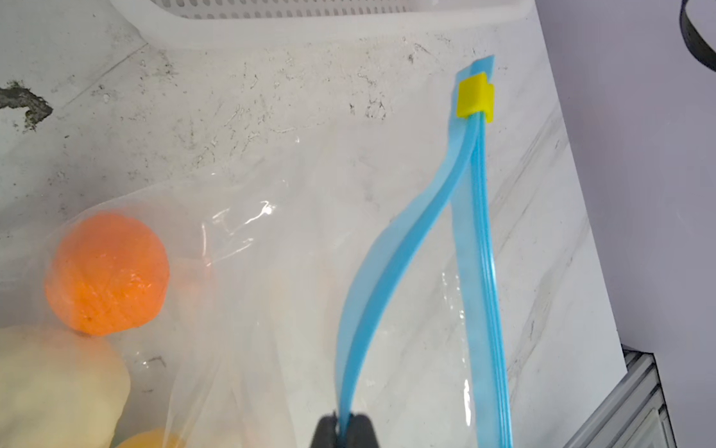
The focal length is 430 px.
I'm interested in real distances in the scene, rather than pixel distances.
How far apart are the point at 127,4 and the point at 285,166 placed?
0.552 ft

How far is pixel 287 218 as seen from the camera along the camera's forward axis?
0.337 m

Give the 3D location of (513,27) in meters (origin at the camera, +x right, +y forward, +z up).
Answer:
(0.193, 0.534, 0.231)

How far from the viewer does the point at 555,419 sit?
514 millimetres

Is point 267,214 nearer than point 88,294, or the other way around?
point 88,294

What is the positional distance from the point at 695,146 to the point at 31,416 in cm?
68.3

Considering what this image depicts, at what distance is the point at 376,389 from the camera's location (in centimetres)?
37.4

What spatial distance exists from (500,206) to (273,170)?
0.274m

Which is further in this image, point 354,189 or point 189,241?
point 354,189

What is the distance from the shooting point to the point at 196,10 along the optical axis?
29.9cm

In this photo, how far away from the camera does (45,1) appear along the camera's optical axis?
253mm

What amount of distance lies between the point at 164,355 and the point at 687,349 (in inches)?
26.74

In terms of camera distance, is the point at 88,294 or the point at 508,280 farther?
the point at 508,280

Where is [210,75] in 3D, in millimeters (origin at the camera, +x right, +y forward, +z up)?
(-109, 309, 102)

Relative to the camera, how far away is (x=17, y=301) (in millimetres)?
239

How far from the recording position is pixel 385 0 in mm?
406

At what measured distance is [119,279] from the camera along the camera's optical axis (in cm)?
21.4
